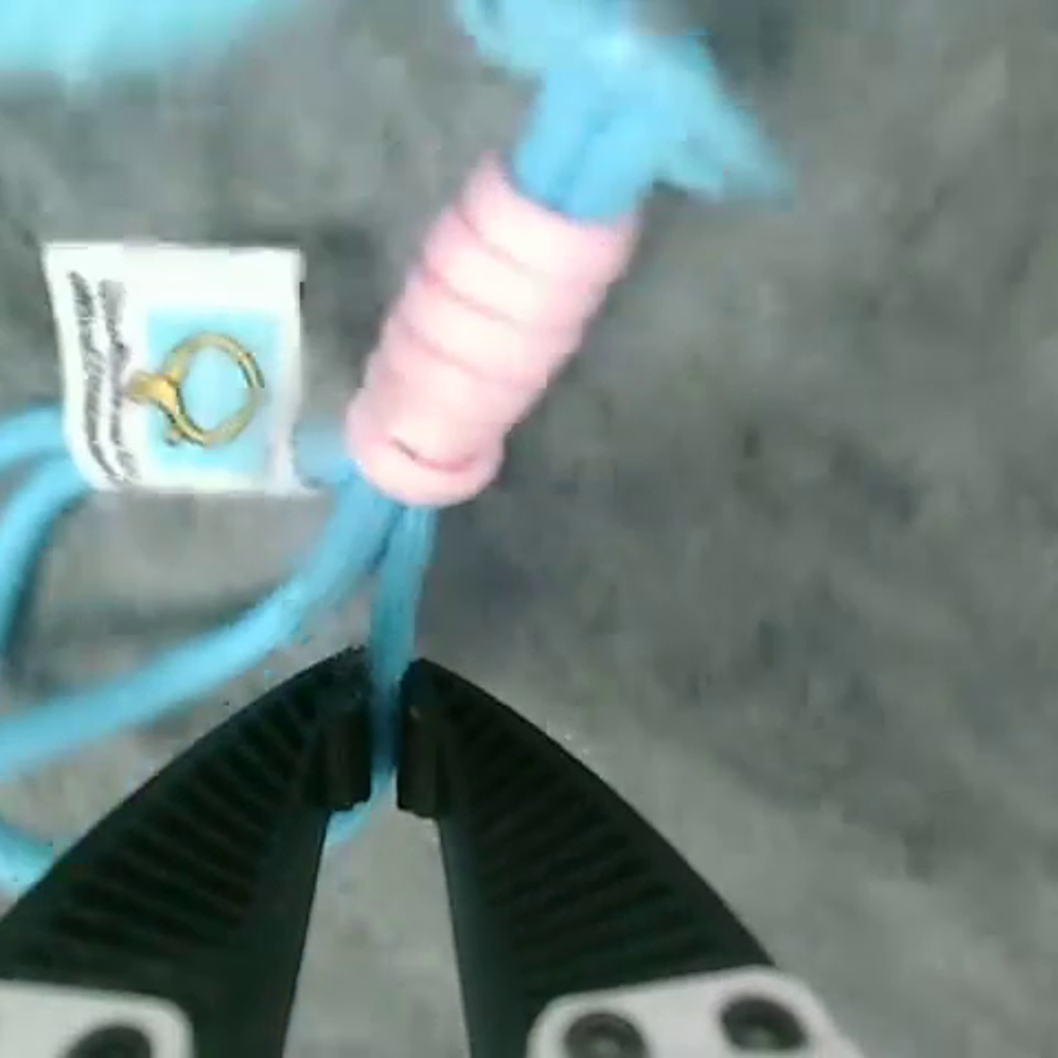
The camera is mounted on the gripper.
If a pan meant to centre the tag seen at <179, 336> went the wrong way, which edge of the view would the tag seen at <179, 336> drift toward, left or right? Left.
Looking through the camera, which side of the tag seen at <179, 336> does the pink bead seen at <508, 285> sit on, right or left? Right.
